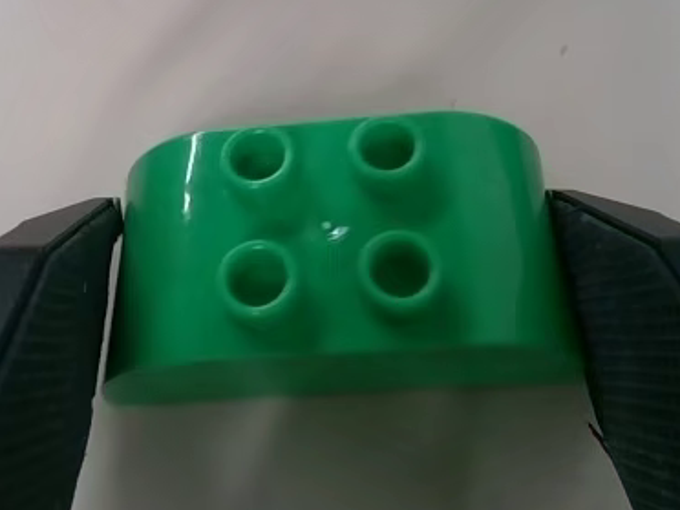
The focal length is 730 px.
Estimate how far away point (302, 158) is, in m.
0.09
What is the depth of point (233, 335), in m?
0.08
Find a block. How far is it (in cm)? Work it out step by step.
Pixel: (357, 253)
Endpoints: (122, 267), (553, 245)
Size in pixels = sqrt((553 - 122)**2 + (267 - 245)**2) = 432 px
True size ~ 5.5 cm
Depth = focal length * true size / size in pixels = 730 * 5.5 / 432 = 9.3 cm
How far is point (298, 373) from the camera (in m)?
0.09
